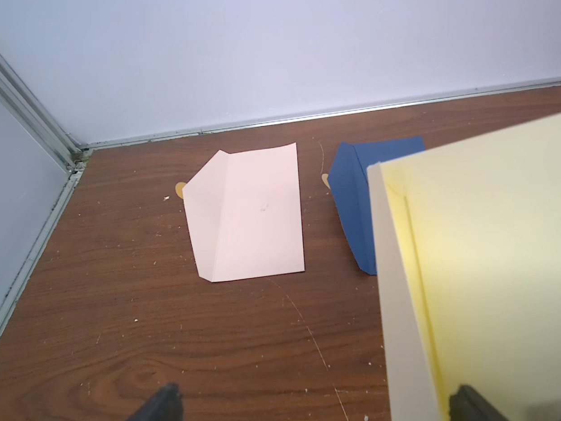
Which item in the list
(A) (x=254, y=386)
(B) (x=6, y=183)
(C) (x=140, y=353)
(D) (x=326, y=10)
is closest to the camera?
(A) (x=254, y=386)

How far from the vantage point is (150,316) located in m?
0.355

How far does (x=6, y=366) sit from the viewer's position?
348mm

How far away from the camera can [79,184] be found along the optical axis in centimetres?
53.1

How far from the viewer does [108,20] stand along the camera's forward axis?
18.66 inches

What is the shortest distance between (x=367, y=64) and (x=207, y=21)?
0.255 meters

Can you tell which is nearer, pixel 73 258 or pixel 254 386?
pixel 254 386

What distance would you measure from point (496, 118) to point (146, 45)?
559mm

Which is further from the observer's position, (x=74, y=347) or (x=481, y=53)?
(x=481, y=53)

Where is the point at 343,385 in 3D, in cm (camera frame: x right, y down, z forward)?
(6.0, 15.2, 27.3)

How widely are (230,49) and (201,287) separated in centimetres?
34.5

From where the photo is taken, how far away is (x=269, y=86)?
0.530 metres

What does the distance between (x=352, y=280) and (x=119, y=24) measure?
0.476 m

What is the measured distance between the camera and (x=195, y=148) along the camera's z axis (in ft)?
1.766

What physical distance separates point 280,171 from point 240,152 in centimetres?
8.5

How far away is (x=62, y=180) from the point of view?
56.5 cm

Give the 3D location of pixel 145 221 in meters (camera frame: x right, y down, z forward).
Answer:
(-0.186, 0.017, 0.449)

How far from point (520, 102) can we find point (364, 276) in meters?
0.412

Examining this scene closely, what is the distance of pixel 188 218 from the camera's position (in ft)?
1.429

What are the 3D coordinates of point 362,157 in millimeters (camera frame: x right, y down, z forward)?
(126, -74, 450)

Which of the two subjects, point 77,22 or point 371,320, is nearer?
point 371,320

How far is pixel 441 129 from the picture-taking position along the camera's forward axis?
0.463 m

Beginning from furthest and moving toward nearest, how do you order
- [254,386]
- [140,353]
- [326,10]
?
[326,10] → [140,353] → [254,386]
